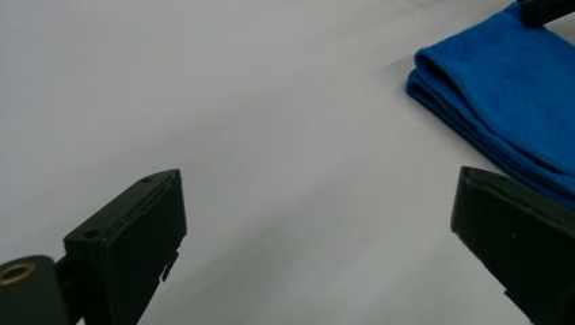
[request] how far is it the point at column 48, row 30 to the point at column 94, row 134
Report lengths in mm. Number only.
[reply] 112
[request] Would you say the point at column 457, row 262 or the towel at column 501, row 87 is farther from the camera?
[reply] towel at column 501, row 87
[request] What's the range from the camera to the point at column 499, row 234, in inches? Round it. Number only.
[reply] 3
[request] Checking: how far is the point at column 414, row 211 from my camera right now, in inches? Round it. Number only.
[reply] 6
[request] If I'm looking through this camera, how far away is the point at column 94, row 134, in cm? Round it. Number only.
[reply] 17
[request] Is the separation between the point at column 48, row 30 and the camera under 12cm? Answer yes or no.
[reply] No
